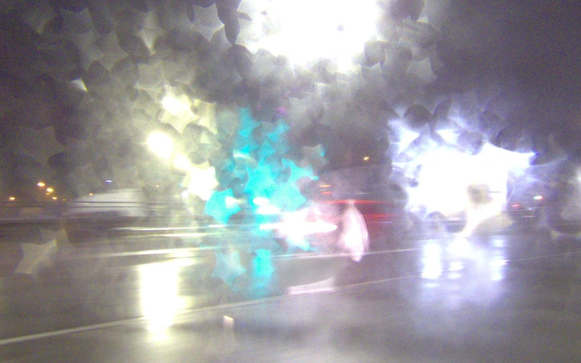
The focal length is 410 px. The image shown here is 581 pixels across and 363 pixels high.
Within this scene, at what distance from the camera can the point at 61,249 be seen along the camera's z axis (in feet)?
32.8

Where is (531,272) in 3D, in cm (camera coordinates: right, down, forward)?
(492, 180, 869)

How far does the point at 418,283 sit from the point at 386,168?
3253cm

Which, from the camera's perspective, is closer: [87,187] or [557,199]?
[87,187]

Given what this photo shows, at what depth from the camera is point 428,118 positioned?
20.3 meters

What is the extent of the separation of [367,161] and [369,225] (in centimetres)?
2667

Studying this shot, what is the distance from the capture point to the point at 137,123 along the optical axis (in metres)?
12.9

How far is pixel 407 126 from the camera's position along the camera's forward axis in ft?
66.0

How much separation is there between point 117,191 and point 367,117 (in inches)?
447

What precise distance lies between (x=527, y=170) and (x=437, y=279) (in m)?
23.1

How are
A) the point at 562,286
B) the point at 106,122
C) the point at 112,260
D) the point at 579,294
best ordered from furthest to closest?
the point at 106,122 > the point at 112,260 > the point at 562,286 > the point at 579,294

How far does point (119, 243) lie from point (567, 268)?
10.8m

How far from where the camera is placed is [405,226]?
1377 centimetres

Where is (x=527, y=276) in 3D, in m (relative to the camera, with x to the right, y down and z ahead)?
(4.56, 1.77, 8.20)

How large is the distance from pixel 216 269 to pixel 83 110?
7.32m

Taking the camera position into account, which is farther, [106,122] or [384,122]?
[384,122]

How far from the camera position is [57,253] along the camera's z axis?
9654 millimetres

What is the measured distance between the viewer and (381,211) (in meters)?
13.2

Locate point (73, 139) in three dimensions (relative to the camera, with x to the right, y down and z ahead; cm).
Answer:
(-608, -112, 1127)

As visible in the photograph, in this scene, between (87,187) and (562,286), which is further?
(87,187)

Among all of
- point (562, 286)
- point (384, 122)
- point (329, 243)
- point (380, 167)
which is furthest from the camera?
point (380, 167)

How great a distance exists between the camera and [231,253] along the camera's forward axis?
10142 mm

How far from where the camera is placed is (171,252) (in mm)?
10250
